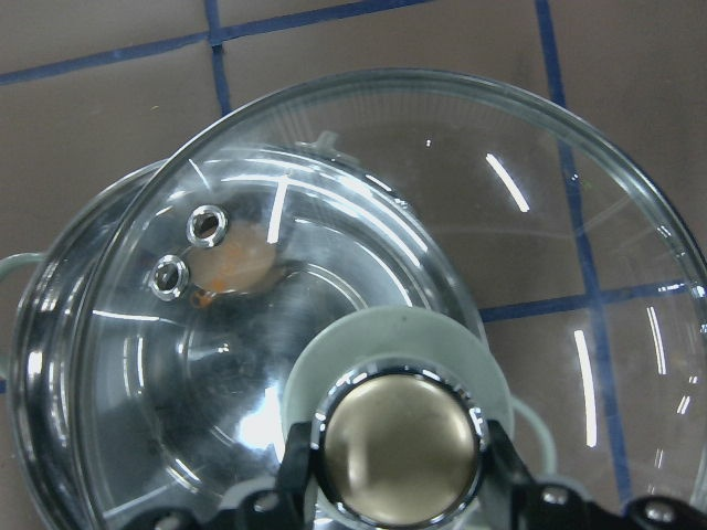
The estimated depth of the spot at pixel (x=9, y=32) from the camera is 399 mm.
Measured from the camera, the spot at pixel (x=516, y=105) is 204 mm away.
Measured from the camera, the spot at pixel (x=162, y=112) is 388 mm away.
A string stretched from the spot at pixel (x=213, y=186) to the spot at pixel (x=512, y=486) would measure 168 mm.
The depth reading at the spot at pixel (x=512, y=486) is 118 mm.
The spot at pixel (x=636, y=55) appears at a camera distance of 360 mm.
